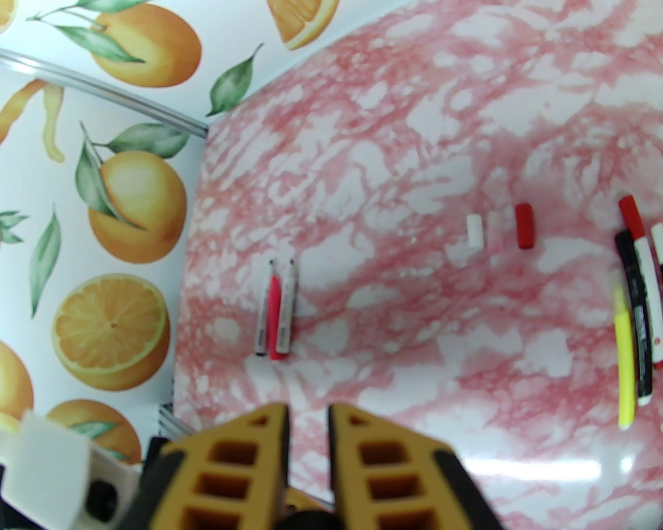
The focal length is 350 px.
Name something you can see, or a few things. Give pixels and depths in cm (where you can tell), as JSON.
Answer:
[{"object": "white cap", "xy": [474, 230], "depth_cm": 28.7}, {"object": "yellow pen", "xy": [626, 356]}, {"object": "red cap", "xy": [524, 226], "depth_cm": 25.2}]

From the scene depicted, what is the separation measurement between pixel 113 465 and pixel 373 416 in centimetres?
9.3

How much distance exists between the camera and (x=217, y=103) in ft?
2.523

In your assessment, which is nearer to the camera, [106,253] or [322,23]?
[322,23]

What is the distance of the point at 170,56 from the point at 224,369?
0.630 metres

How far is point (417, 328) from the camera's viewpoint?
322 mm

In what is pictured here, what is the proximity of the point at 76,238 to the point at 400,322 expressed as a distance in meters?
0.683

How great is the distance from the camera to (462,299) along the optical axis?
0.295 m

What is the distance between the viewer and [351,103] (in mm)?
458

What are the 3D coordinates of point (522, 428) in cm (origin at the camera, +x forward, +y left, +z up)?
(21.9, -18.0, -15.2)

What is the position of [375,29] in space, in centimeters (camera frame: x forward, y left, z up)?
(45.7, -10.2, 35.0)

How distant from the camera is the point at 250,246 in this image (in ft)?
1.825

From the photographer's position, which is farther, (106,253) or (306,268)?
(106,253)

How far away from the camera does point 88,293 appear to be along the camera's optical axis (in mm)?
639

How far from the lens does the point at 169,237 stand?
0.797 meters

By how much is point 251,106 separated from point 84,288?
53.9cm

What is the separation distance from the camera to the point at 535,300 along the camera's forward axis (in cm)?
24.3

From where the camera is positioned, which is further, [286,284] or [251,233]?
[251,233]
